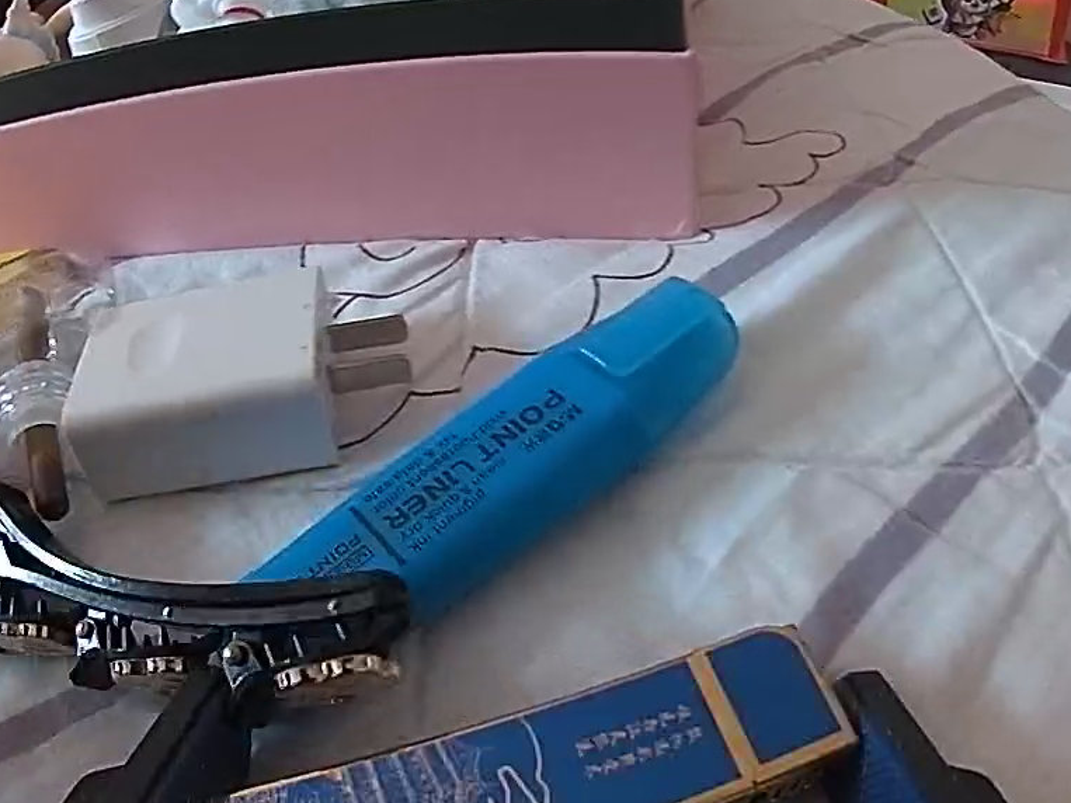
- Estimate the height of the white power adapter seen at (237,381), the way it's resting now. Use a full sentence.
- As it sits, the white power adapter seen at (237,381) is 2 centimeters tall.
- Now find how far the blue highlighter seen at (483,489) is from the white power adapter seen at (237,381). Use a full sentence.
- The estimated distance from the blue highlighter seen at (483,489) to the white power adapter seen at (237,381) is 5 centimeters.
